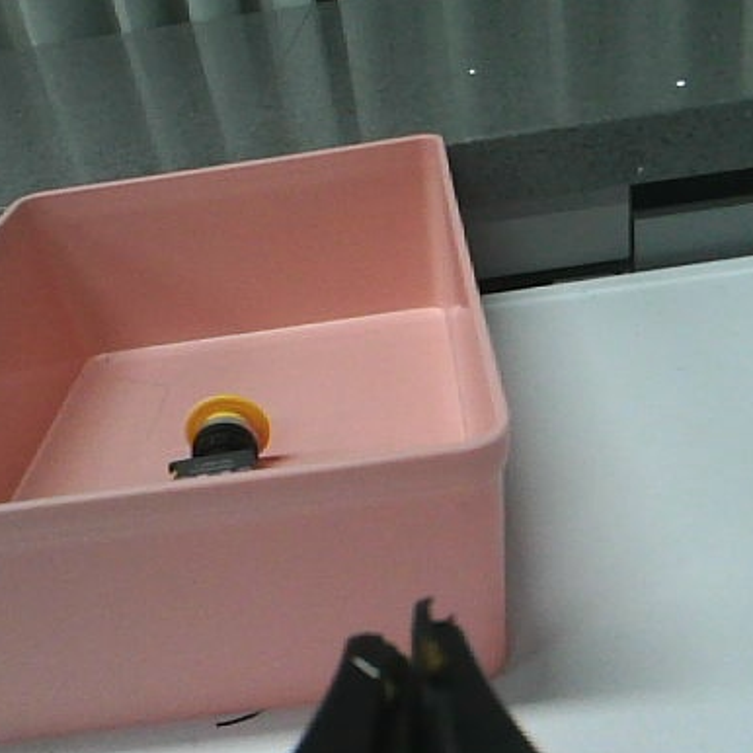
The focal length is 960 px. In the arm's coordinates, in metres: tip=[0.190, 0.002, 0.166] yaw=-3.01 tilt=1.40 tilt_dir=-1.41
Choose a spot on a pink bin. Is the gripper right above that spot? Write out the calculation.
Pink bin: pixel (260, 564)
Going straight down, the gripper lands: below the picture
Error right in the picture ≈ -0.058 m
Error up in the picture ≈ 0.143 m
Picture right, in the arm's axes = (cos(yaw), sin(yaw)) = (cos(-3.01), sin(-3.01)) = (-0.991, -0.131)
Picture up, in the arm's axes = (-sin(yaw), cos(yaw)) = (0.131, -0.991)
Move = error right · picture right + error up · picture up = -0.058 · (-0.991, -0.131) + 0.143 · (0.131, -0.991) = (0.076, -0.134) m
New position = tip + move = (0.190, 0.002) + (0.076, -0.134) = (0.266, -0.132) m
Distance to move = √(0.076² + (-0.134)²) = 0.154 m
Lined up (within 0.02 m)? 0.154 ≥ 0.02, so no
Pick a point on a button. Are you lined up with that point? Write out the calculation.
Button: pixel (225, 434)
Going straight down, the gripper lands: below the picture
Error right in the picture ≈ -0.098 m
Error up in the picture ≈ 0.281 m
Picture right, in the arm's axes = (cos(yaw), sin(yaw)) = (cos(-3.01), sin(-3.01)) = (-0.991, -0.131)
Picture up, in the arm's axes = (-sin(yaw), cos(yaw)) = (0.131, -0.991)
Move = error right · picture right + error up · picture up = -0.098 · (-0.991, -0.131) + 0.281 · (0.131, -0.991) = (0.134, -0.266) m
New position = tip + move = (0.190, 0.002) + (0.134, -0.266) = (0.324, -0.264) m
Distance to move = √(0.134² + (-0.266)²) = 0.298 m
Lined up (within 0.02 m)? 0.298 ≥ 0.02, so no
